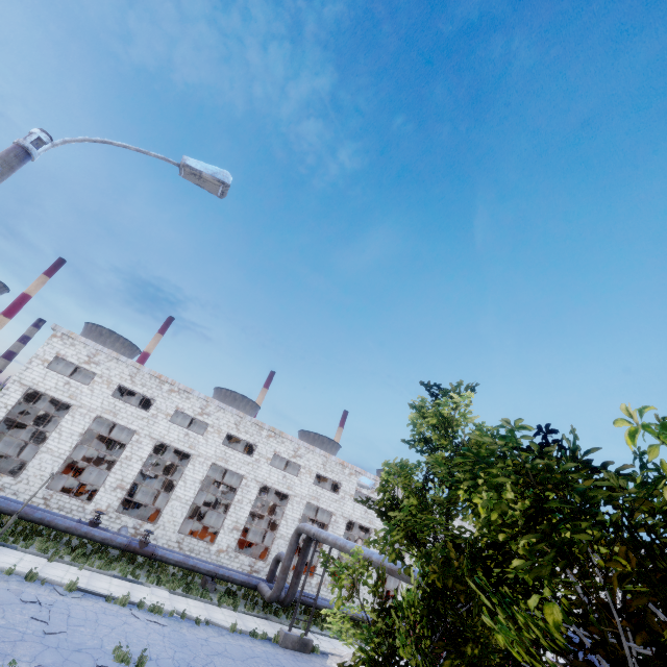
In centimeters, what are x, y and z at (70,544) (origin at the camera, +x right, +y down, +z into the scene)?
(-1508, 1209, 1911)

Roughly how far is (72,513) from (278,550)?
14.9 meters

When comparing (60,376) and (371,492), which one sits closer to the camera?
(60,376)

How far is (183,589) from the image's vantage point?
18906 mm

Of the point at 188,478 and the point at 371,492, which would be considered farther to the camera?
the point at 371,492

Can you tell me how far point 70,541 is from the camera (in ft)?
62.5

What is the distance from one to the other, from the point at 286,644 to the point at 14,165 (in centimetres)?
2168

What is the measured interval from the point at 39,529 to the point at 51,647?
1280cm

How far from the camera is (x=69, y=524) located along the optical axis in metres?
18.5

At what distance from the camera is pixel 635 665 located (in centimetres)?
386

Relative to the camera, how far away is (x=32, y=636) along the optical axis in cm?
1016

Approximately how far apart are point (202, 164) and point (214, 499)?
1290 inches

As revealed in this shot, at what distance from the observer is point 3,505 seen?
57.3ft

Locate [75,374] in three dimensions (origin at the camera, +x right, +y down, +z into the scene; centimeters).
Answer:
(-2593, 414, 3353)

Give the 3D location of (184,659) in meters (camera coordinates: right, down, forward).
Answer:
(-5.42, 11.89, 12.18)

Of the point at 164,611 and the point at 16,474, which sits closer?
the point at 164,611

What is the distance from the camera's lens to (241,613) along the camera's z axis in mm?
19172

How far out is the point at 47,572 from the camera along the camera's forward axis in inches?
580

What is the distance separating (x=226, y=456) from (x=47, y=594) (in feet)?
48.0

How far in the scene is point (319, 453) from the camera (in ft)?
102

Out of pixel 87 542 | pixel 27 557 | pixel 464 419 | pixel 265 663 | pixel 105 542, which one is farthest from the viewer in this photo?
pixel 87 542

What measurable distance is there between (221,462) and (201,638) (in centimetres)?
1350

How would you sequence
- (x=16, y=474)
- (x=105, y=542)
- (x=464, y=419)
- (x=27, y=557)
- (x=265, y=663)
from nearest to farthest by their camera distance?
(x=464, y=419)
(x=265, y=663)
(x=27, y=557)
(x=105, y=542)
(x=16, y=474)
